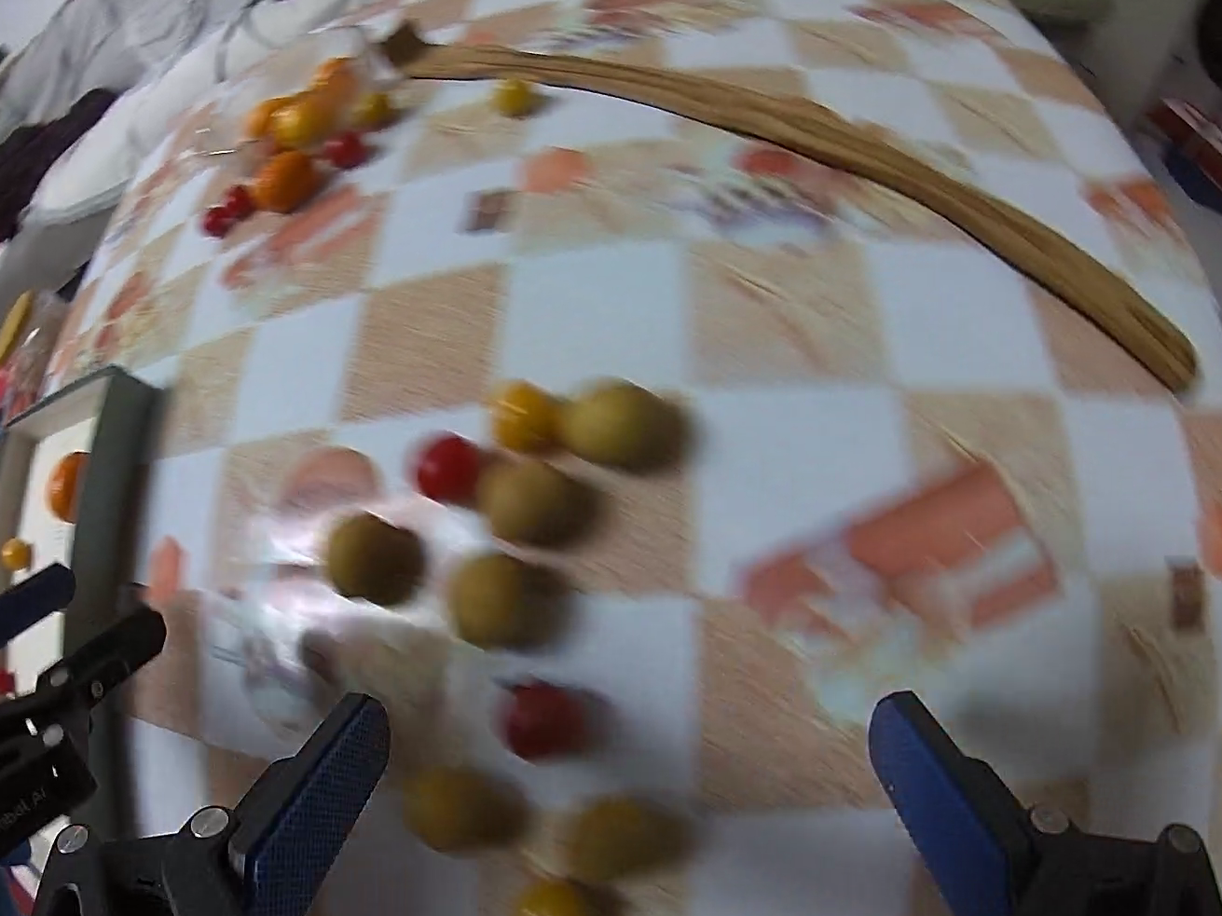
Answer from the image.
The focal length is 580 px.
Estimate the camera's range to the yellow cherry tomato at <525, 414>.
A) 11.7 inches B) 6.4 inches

B

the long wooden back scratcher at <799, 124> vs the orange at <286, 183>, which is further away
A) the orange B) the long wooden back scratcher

A

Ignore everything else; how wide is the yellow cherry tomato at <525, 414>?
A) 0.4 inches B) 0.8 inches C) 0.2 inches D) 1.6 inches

B

